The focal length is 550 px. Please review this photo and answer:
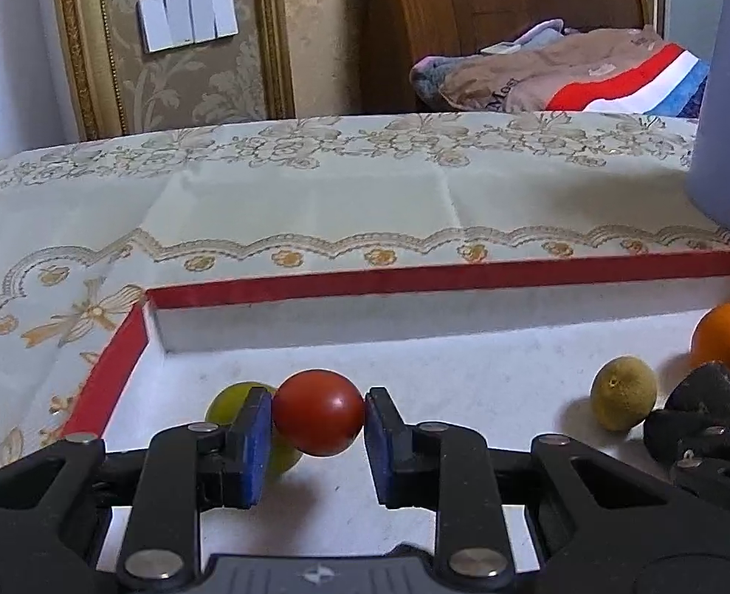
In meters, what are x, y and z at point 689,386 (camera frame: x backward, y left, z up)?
(-0.178, -0.121, -0.034)

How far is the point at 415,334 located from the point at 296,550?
11.4 cm

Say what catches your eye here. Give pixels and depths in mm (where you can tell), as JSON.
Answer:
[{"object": "green fruit", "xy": [242, 405]}, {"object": "tomato", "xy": [319, 411], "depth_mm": 140}]

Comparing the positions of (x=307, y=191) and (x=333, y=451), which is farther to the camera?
(x=307, y=191)

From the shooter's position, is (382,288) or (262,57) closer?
(382,288)

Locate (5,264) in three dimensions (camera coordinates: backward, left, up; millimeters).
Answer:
(-321, 245, 20)

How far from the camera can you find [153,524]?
0.07 metres

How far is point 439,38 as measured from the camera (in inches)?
44.01

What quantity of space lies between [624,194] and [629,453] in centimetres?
25.7

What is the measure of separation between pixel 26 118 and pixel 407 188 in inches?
27.84

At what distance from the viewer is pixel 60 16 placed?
2.090 ft

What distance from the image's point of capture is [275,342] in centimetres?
24.5

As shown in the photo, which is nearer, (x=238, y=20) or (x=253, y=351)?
(x=253, y=351)

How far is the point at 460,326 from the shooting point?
0.25 m

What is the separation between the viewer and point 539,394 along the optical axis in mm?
219

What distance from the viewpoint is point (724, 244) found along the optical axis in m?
0.32

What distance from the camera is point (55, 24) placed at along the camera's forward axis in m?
0.65

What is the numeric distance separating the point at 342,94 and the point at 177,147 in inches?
28.61
